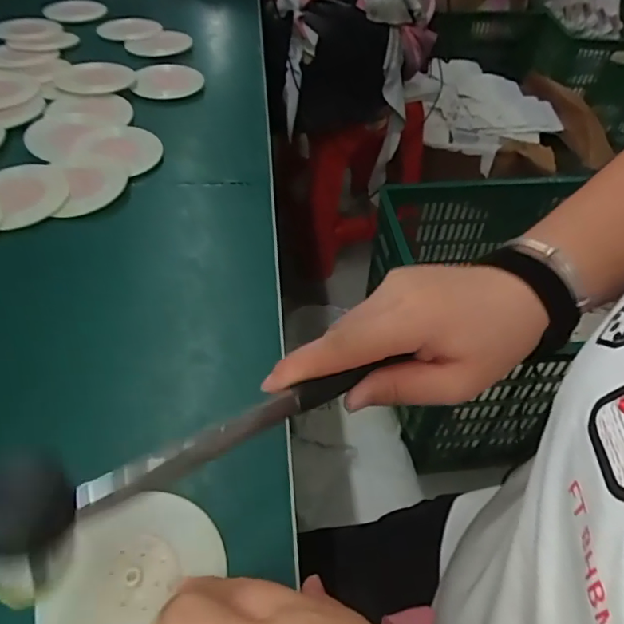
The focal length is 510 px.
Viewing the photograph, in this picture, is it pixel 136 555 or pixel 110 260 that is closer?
pixel 136 555

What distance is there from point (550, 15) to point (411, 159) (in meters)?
1.048

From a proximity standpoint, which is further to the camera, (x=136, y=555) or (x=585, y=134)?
(x=585, y=134)

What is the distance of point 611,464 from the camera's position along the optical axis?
0.167 meters

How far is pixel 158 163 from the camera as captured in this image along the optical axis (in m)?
0.496

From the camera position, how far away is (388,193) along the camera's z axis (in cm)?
105.6

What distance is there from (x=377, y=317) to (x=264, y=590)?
0.435 ft

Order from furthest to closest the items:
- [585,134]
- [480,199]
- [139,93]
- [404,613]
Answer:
[585,134], [480,199], [139,93], [404,613]

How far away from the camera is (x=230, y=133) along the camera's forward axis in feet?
1.963

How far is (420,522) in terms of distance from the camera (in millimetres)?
484

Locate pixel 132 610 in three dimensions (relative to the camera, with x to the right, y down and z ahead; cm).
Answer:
(-8.4, 14.1, 24.1)

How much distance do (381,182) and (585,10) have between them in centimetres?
126.4

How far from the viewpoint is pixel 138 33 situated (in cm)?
70.9

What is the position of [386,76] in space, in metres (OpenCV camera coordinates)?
(0.152, -0.481, 1.046)

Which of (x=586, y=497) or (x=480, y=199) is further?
(x=480, y=199)

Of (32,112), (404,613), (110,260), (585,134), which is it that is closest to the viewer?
(404,613)

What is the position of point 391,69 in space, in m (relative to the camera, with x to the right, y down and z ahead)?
(0.161, -0.492, 1.043)

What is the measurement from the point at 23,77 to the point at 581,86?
5.799 feet

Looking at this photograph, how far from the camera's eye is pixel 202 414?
324mm

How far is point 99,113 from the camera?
54.1 cm

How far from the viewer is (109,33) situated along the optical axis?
70.9 centimetres

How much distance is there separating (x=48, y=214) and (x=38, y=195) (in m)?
0.021

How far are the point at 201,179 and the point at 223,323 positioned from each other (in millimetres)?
183
